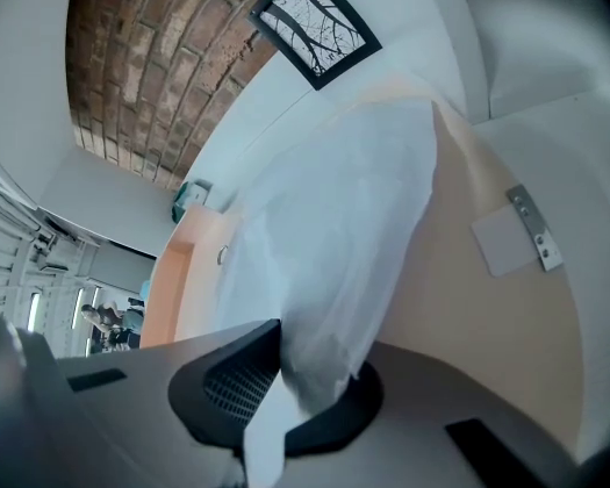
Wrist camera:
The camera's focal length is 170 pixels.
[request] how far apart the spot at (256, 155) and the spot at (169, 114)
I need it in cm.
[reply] The distance is about 31.2 cm.
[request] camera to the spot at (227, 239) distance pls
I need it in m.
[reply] Roughly 0.229 m.
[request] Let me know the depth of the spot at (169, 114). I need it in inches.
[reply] I'd say 12.3 in.
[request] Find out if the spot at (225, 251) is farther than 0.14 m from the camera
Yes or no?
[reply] yes
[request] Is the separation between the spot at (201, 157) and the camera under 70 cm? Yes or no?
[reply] yes
